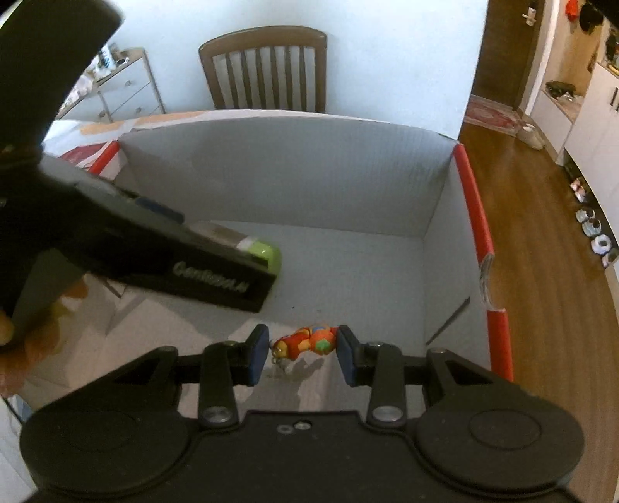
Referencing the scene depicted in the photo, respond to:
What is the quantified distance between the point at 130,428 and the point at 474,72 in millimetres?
1165

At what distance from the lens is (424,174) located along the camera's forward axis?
0.188 m

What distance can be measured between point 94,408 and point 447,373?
9.4 cm

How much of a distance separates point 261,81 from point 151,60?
1.719 ft

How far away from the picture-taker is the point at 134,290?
0.235 metres

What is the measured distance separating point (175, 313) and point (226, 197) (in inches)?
4.34

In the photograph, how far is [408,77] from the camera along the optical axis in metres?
0.815

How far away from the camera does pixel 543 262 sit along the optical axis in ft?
3.512

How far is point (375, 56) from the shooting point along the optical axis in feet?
2.543

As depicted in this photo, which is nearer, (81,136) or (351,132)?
(351,132)

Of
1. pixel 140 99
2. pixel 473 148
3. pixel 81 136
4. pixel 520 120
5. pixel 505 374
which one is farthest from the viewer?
pixel 520 120

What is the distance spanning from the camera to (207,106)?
1.059 meters

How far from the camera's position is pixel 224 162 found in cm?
21.3

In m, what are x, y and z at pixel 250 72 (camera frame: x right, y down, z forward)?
(-0.198, -0.713, 0.885)

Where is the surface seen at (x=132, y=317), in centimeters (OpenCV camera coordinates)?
(-15.2, 4.7, 22.1)

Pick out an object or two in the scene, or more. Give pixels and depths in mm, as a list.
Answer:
- red-and-orange keychain toy [308, 342]: 137 mm
- brown wooden slatted chair [263, 65]: 862 mm

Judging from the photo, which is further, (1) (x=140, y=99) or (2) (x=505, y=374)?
(1) (x=140, y=99)

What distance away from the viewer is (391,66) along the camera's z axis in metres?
0.795
